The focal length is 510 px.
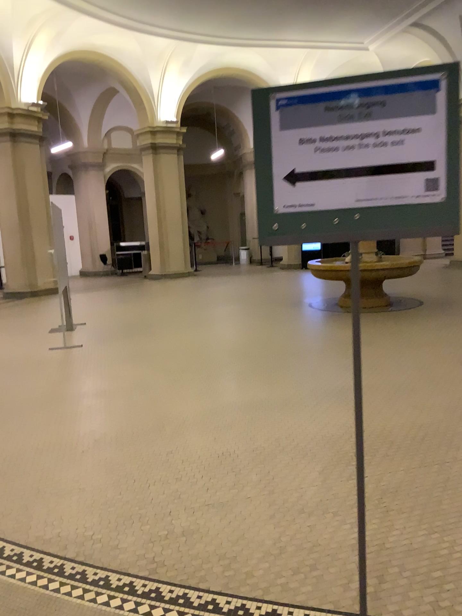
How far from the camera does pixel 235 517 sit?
2615mm

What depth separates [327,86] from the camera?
1.28 meters

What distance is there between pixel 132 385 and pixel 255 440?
5.87 ft

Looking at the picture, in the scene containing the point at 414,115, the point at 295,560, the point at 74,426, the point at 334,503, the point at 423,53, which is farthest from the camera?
the point at 74,426

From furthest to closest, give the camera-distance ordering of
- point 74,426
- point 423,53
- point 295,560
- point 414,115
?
point 74,426, point 295,560, point 423,53, point 414,115

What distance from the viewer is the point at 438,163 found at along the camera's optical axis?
124 centimetres

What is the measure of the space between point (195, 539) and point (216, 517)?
20 centimetres

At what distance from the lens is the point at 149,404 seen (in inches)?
174

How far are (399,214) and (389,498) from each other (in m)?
1.94

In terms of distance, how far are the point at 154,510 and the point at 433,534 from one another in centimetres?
139

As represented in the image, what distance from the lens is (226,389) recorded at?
4688mm

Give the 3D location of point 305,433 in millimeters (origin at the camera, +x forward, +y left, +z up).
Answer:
(3625, -535, -933)

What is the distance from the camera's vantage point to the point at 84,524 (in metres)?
2.62

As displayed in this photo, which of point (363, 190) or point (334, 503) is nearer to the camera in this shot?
point (363, 190)

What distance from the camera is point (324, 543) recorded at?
2.36 meters

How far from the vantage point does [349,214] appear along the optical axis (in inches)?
51.6

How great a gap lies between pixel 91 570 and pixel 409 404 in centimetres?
273

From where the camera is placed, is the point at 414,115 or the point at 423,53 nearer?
the point at 414,115

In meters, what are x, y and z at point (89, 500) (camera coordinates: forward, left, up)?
(2.86, 0.79, -1.11)

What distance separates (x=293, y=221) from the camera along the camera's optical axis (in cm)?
133

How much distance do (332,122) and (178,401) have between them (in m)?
3.49

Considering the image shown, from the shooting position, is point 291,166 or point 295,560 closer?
point 291,166

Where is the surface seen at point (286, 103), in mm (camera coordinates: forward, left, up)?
(1311, -144, 506)
